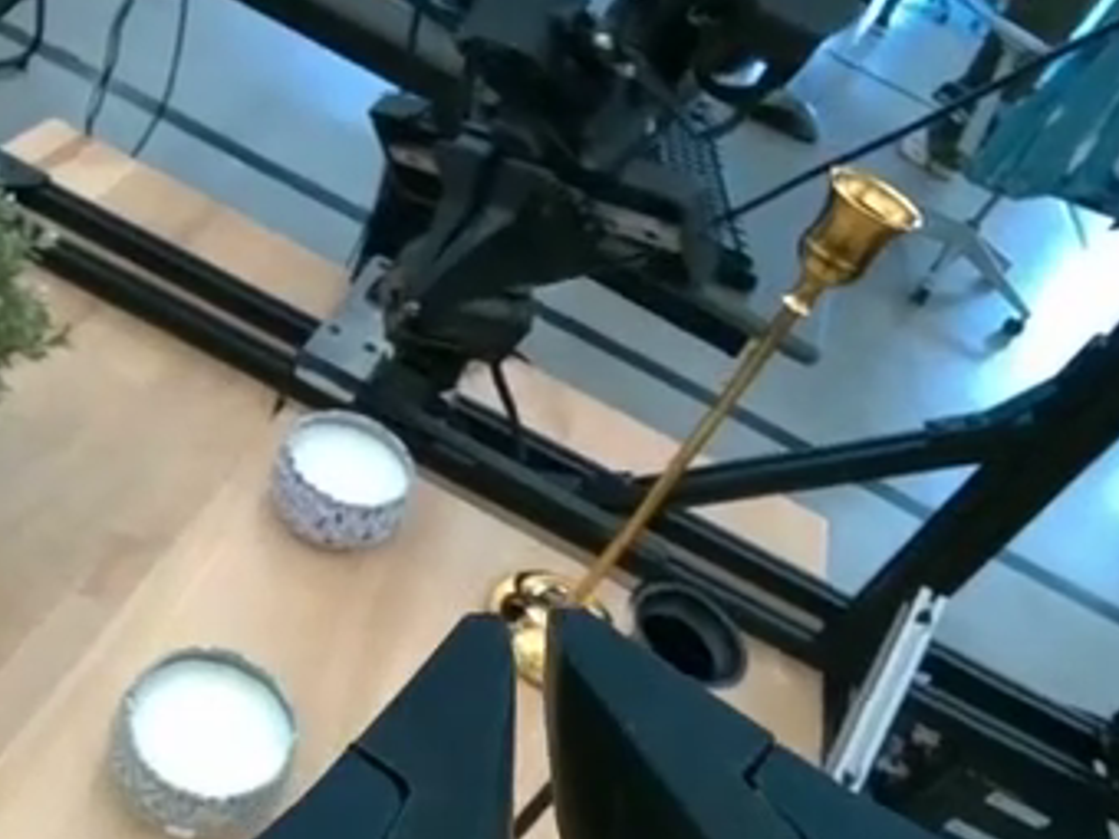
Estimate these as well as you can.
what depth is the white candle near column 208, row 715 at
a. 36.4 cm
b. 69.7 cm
a.
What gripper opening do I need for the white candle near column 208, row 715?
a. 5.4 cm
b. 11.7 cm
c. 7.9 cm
a.
